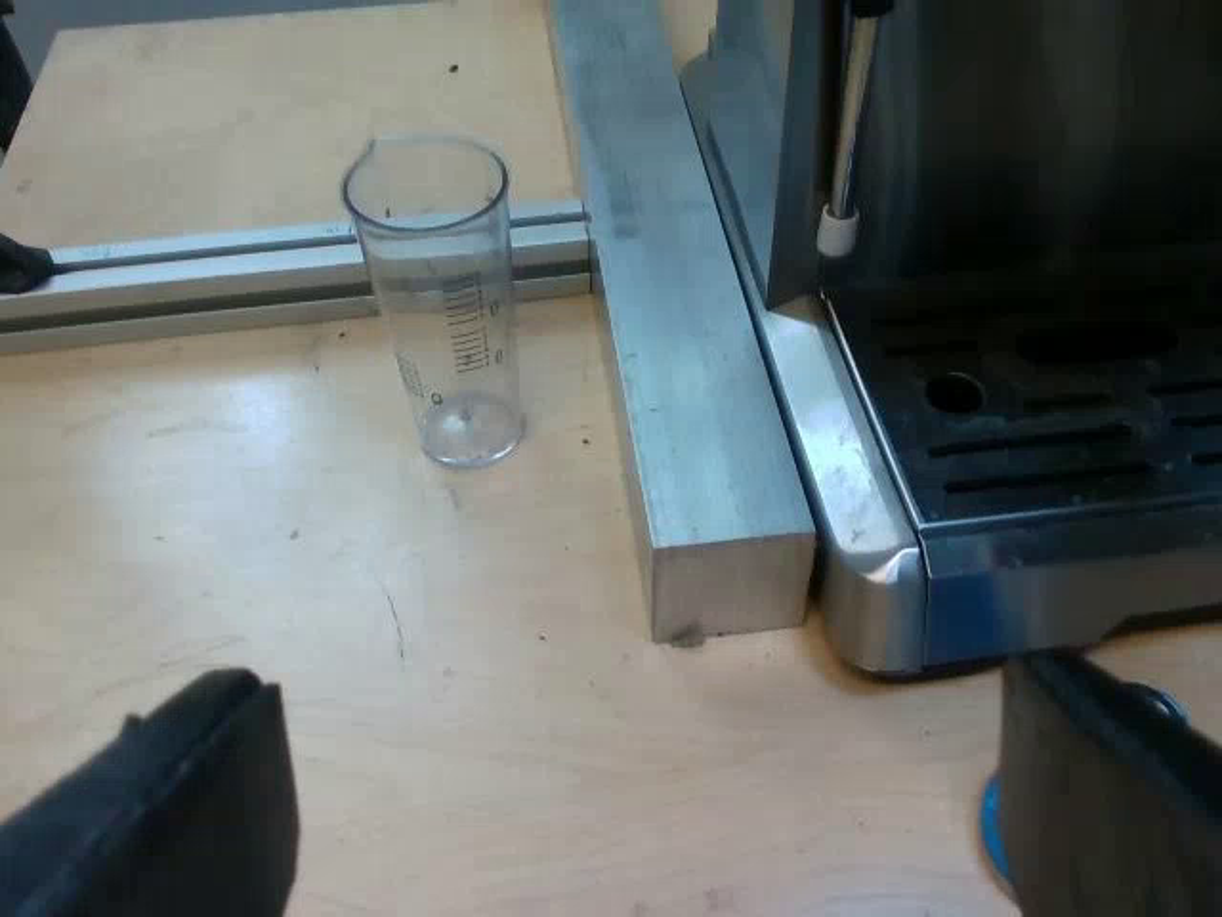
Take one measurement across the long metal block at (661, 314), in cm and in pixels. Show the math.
Actual size ≈ 5.1 cm
Opposite edges: (606, 324), (743, 301)
Apparent size = √((743 - 606)² + (324 - 301)²) = 139 px
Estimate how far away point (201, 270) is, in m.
0.47
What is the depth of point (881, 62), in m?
0.35
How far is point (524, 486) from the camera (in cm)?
43.0
